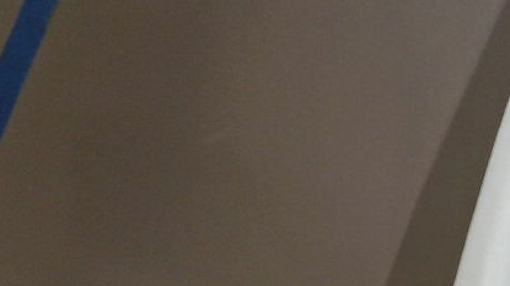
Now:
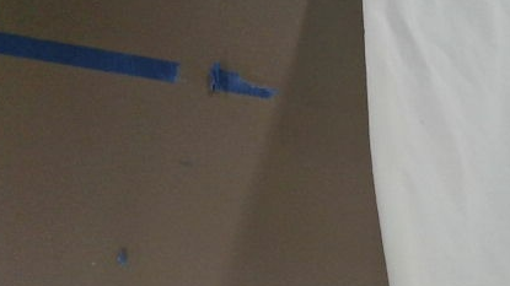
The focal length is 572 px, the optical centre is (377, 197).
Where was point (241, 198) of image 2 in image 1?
out of view
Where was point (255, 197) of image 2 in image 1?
out of view
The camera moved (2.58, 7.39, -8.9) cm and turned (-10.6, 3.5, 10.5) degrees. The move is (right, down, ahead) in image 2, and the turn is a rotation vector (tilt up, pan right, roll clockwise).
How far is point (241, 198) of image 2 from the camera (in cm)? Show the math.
Match in image 1: out of view, so can't triangulate
Depth by eye ≈ 27.8 cm
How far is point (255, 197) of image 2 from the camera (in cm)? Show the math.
Match in image 1: out of view, so can't triangulate
Depth by eye ≈ 27.8 cm
